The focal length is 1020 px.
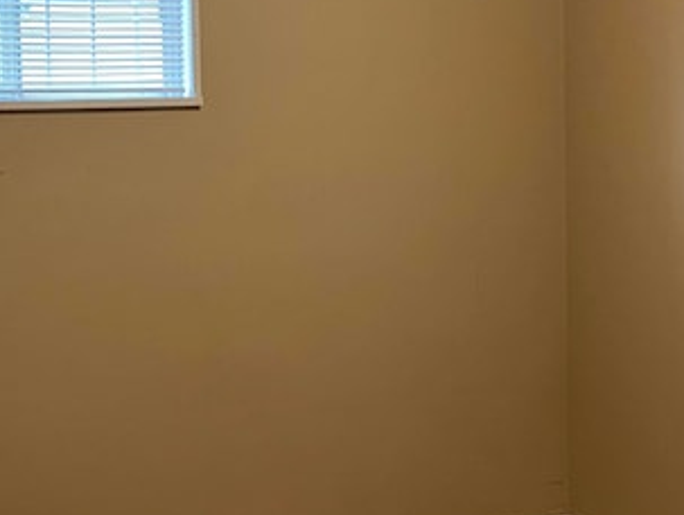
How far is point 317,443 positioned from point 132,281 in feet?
2.57

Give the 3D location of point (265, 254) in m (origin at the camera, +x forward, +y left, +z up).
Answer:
(3.01, 0.23, 0.01)

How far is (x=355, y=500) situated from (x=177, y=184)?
3.76ft

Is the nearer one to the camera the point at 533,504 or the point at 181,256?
the point at 181,256

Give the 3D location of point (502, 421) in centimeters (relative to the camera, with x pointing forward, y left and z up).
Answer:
(347, -51, -52)

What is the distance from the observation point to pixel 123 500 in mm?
2913

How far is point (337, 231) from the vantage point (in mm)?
3113

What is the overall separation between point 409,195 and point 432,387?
616 mm

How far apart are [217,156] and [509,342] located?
3.87ft

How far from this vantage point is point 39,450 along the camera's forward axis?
9.13 feet

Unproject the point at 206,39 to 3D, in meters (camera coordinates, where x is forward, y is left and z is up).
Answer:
(2.84, 0.38, 0.62)

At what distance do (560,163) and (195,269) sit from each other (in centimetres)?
130

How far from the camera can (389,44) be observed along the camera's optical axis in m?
3.11

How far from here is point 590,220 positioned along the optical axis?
3389mm

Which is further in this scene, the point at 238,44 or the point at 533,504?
the point at 533,504

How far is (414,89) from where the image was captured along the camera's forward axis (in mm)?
3171

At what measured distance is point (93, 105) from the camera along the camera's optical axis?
271cm

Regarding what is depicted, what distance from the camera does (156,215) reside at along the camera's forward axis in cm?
284

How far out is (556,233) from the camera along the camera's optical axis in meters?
3.47

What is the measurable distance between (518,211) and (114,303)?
1.36 meters
